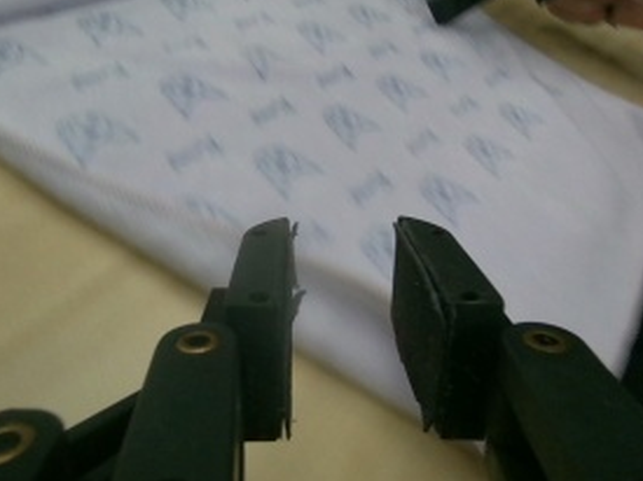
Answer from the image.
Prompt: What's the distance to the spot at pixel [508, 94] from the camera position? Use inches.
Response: Somewhere near 13.7 inches.

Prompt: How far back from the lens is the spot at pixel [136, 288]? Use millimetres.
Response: 182 millimetres, roughly.

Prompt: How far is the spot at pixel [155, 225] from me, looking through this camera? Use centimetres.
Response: The camera is 19.7 centimetres from the spot at pixel [155, 225].

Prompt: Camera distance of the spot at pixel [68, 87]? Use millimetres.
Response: Roughly 224 millimetres.

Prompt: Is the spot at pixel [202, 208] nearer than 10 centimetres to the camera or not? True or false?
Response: false

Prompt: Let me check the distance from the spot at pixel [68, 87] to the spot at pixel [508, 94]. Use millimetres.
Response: I'd say 274 millimetres.

